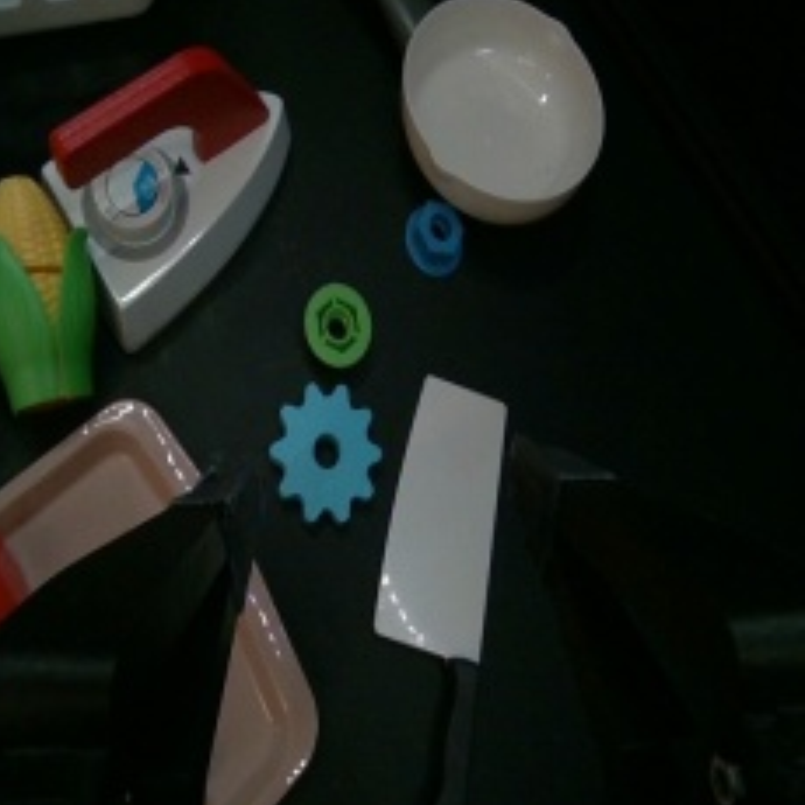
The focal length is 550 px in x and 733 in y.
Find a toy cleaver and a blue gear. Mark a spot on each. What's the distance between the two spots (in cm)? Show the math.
Toy cleaver: pixel (453, 575), depth ≈ 26.3 cm
Blue gear: pixel (327, 456), depth ≈ 26.7 cm
Offset across the image ≈ 7.4 cm
Depth offset = 26.7 − 26.3 = 0.4 cm
Distance = √(offset across the image² + depth offset²) = √(7.4² + 0.4²) = 7.4 cm
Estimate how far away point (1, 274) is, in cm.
21.6
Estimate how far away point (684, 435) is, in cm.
30.8
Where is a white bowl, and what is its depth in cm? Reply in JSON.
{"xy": [502, 110], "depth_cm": 33.0}
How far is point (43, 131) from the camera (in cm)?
28.8
